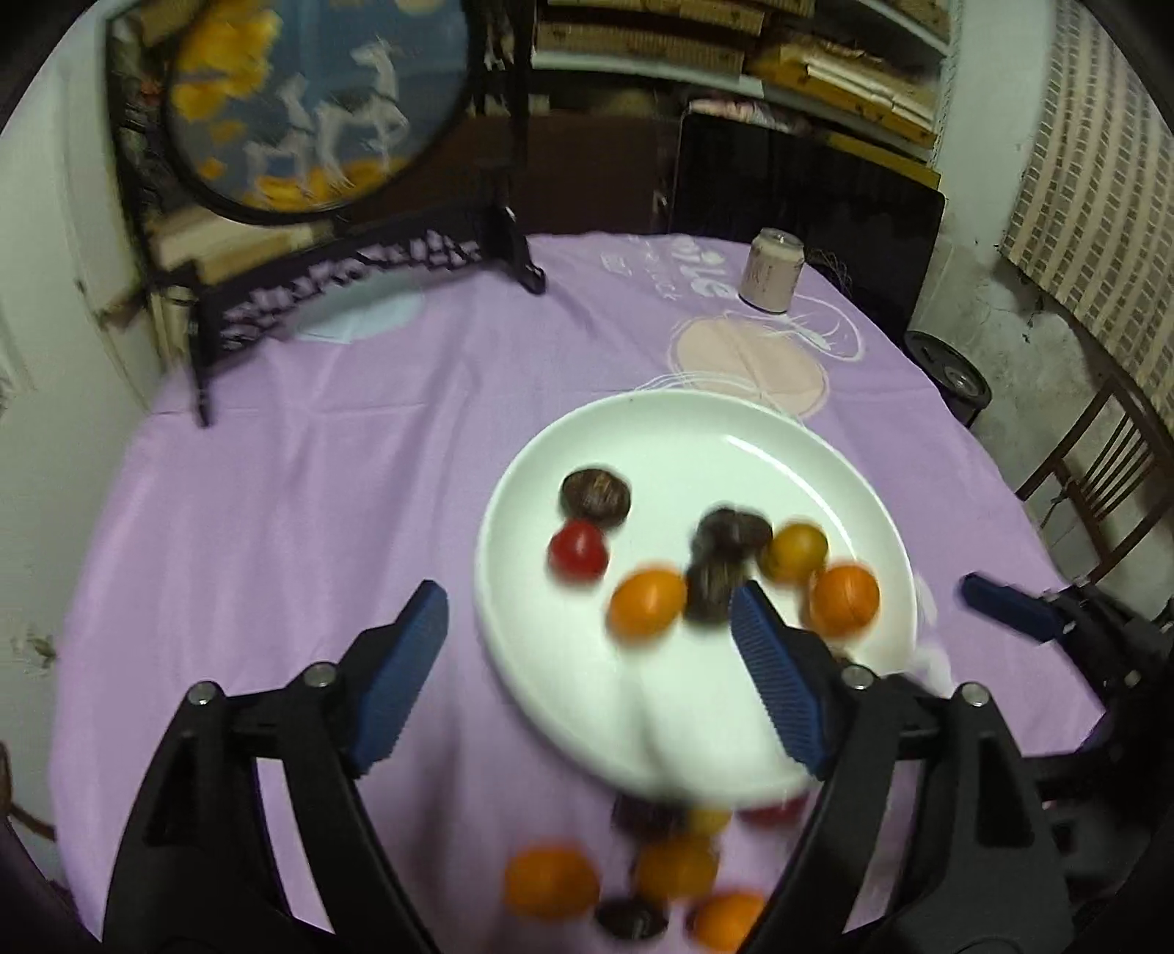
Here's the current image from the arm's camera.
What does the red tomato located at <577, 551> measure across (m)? 0.030 m
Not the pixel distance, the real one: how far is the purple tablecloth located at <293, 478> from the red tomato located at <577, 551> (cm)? 20.6 cm
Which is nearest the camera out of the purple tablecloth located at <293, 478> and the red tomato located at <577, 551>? the red tomato
